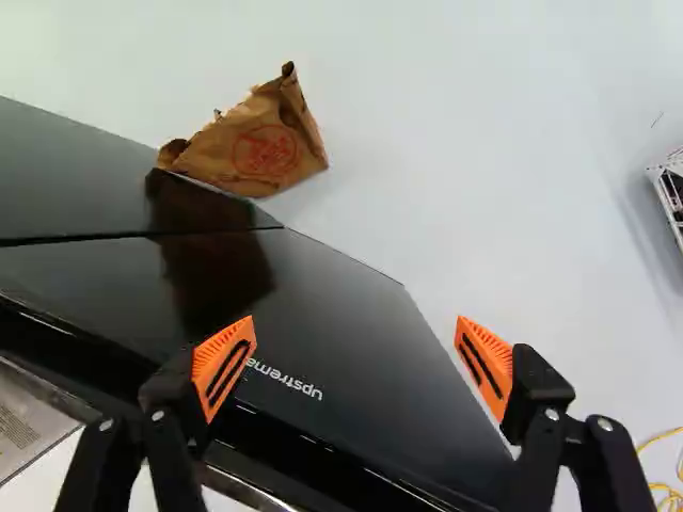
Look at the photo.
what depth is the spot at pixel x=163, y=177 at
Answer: 54.0 centimeters
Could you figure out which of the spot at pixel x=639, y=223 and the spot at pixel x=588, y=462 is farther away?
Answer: the spot at pixel x=639, y=223
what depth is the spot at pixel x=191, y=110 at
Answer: 87.7 centimeters
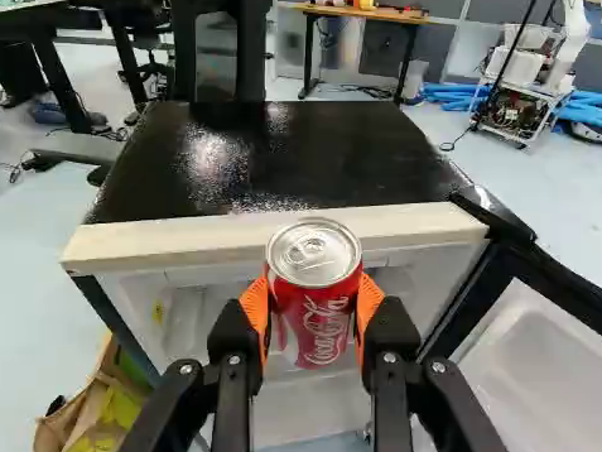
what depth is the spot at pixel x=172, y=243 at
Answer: 30.3 centimeters
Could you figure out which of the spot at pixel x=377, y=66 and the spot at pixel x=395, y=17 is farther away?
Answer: the spot at pixel x=377, y=66
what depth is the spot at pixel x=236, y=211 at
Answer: 34.3 centimeters
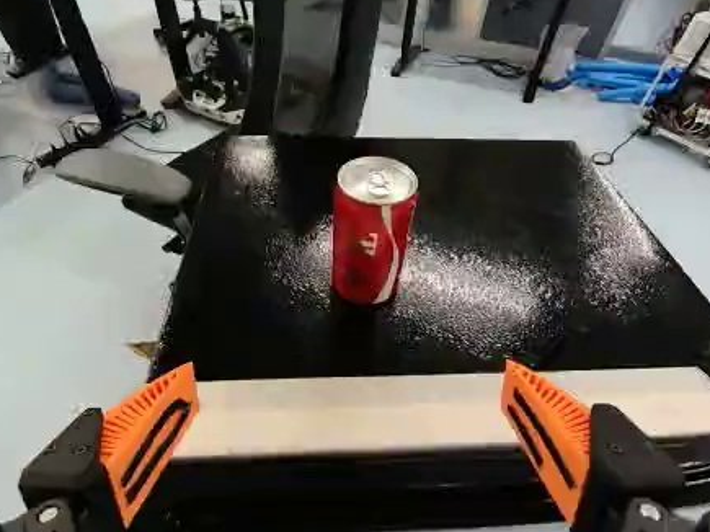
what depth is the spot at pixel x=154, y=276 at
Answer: 134.3 centimeters
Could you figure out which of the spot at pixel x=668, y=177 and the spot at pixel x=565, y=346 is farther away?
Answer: the spot at pixel x=668, y=177
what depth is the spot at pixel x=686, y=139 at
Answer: 217.0 centimeters
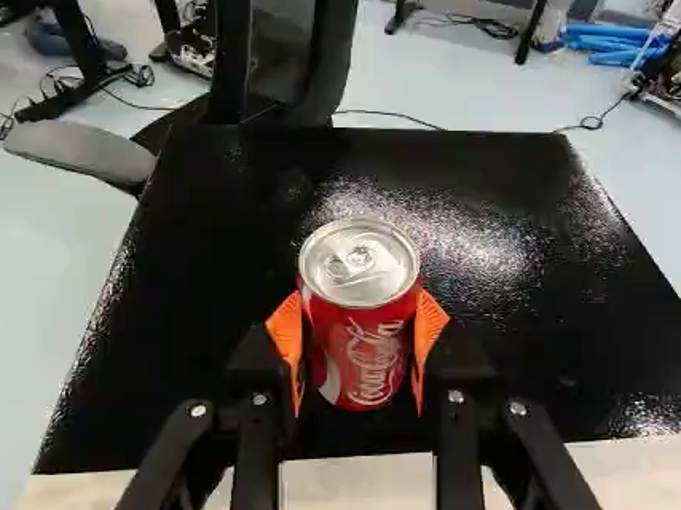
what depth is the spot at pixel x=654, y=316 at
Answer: 30.0 centimeters
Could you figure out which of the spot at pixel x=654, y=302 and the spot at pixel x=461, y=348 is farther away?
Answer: the spot at pixel x=654, y=302
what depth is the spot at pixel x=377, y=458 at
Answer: 24.1 centimeters
